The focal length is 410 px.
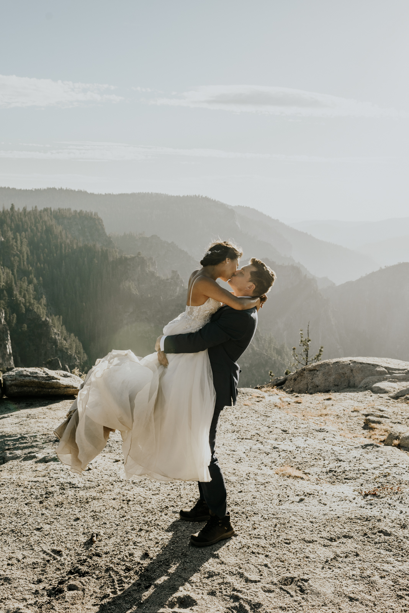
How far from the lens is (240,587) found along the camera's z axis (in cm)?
324

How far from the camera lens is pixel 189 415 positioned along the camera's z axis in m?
3.52

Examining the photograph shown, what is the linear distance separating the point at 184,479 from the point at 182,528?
3.28 feet

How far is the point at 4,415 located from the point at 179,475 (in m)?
6.95

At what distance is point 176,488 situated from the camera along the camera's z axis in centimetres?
503

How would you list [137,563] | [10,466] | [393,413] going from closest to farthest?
[137,563]
[10,466]
[393,413]

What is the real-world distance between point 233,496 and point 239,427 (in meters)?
3.38

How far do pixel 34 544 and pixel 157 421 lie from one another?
5.76ft

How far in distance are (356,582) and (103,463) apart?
3690 millimetres

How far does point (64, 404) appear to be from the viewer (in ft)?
32.4

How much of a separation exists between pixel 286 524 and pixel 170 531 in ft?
3.88

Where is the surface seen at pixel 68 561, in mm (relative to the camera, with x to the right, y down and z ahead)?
(-1204, 2250, 3609)

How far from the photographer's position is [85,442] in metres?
3.45

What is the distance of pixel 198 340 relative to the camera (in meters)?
3.42

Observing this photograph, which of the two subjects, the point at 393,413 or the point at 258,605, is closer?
the point at 258,605

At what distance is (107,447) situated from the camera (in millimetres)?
6590

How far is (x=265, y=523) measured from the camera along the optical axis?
421 cm

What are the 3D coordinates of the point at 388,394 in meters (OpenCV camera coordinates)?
(4.91, 2.35, 10.88)

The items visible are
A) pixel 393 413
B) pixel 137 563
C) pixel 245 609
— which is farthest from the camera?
pixel 393 413

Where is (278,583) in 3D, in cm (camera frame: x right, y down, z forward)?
(60, 223, 329)

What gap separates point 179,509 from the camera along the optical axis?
4.51 metres

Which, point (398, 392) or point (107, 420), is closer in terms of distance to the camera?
point (107, 420)

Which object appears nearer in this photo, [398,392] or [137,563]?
[137,563]
